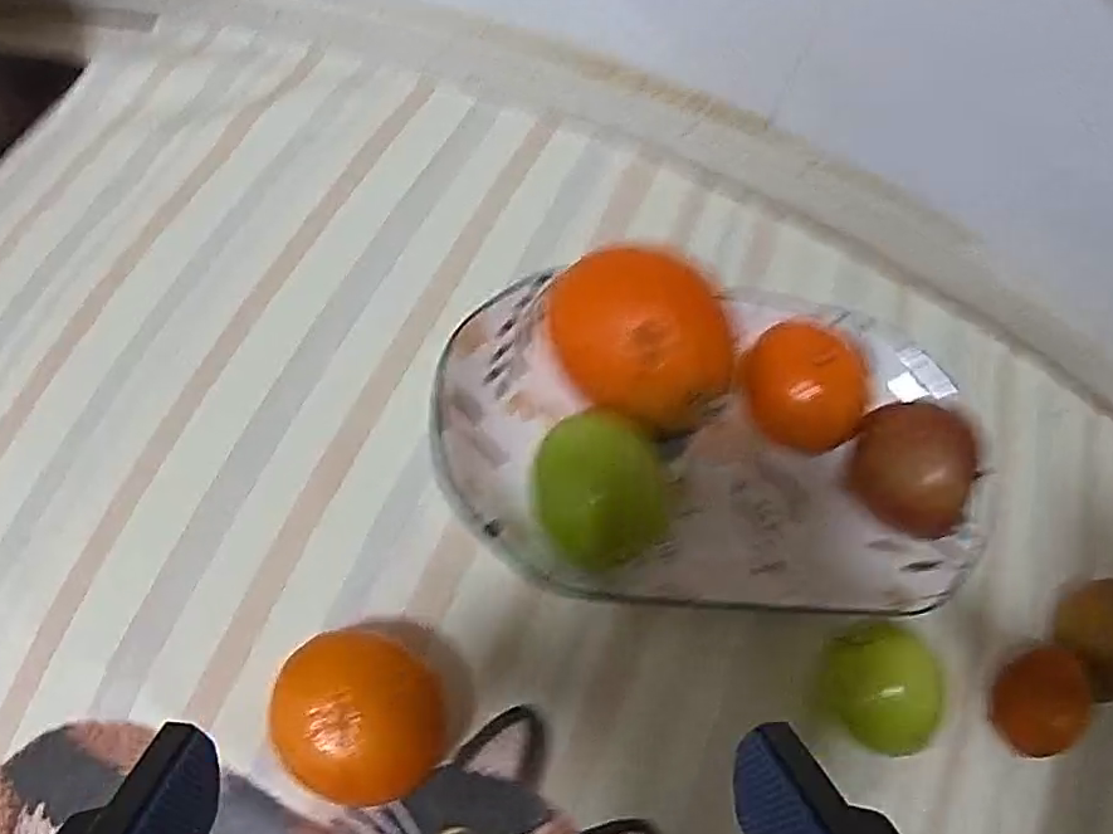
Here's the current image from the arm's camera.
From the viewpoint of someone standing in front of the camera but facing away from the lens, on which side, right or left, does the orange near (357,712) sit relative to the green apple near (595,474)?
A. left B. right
A. left
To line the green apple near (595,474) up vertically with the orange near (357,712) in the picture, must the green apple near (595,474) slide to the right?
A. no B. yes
A. no
